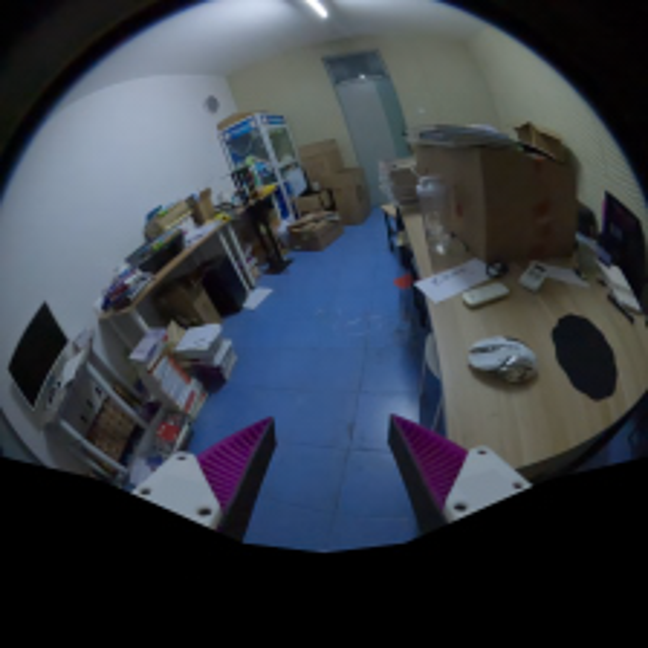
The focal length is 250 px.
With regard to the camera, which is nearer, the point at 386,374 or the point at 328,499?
the point at 328,499

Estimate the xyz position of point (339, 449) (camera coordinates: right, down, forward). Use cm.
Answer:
(6.9, 56.5, 103.2)

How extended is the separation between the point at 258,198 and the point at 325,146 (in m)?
1.209

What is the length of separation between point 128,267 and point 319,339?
1.451 m

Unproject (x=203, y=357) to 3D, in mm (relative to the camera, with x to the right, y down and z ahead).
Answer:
(-739, 208, 1422)

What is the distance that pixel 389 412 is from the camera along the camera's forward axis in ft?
3.648

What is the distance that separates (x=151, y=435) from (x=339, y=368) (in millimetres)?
1311

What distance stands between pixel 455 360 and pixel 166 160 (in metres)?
2.885

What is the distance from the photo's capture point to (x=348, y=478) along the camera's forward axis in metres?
0.915

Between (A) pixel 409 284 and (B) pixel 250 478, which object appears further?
(A) pixel 409 284

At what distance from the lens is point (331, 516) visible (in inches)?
31.38

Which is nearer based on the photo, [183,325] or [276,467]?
[276,467]

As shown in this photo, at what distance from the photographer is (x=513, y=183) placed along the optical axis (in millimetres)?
392

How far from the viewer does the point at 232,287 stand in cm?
211.2

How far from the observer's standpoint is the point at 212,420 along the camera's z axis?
131.4 cm

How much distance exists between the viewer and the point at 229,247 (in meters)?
2.264

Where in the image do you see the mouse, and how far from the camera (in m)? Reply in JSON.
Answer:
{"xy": [501, 357], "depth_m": 0.314}

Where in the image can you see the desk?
(536, 420)

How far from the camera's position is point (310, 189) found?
3038 millimetres
